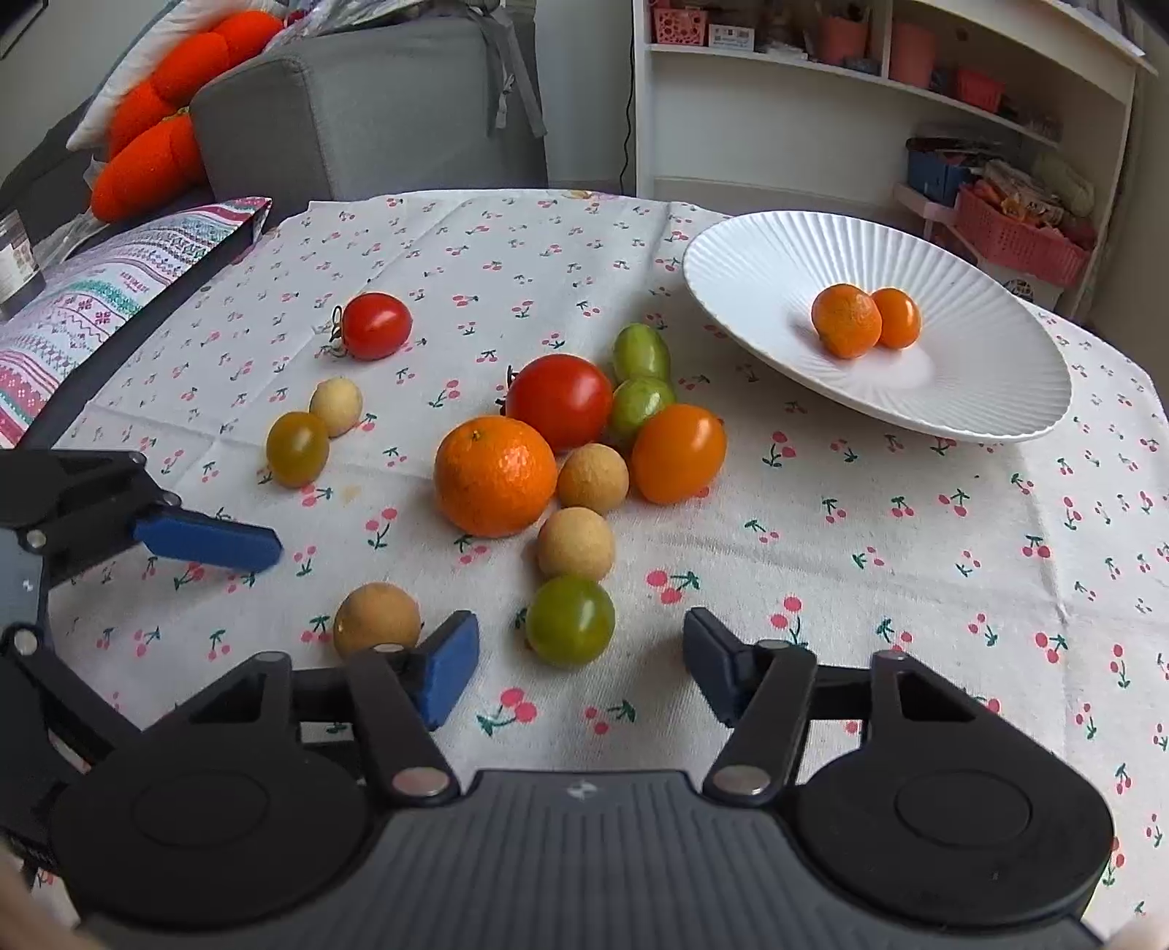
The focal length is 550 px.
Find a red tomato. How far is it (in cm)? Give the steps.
Pixel: (557, 394)
Edges: (523, 369), (602, 429)
Size in the image = √((602 − 523)² + (429 − 369)²) = 99 px
Actual size ≈ 3.9 cm
Distance from the camera = focal length × actual size / size in the image = 550 × 3.9 / 99 = 21.7 cm
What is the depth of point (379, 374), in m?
0.264
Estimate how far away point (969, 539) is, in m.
0.176
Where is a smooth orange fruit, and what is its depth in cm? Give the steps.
Pixel: (493, 466)
Edges: (435, 487), (555, 465)
Size in the image = √((555 − 435)² + (487 − 465)²) = 122 px
Actual size ≈ 4.1 cm
Distance from the camera = focal length × actual size / size in the image = 550 × 4.1 / 122 = 18.5 cm
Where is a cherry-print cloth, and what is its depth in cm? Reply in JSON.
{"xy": [846, 536], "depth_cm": 18.3}
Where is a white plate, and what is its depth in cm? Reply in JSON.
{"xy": [984, 374], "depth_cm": 21.8}
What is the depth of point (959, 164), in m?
0.779
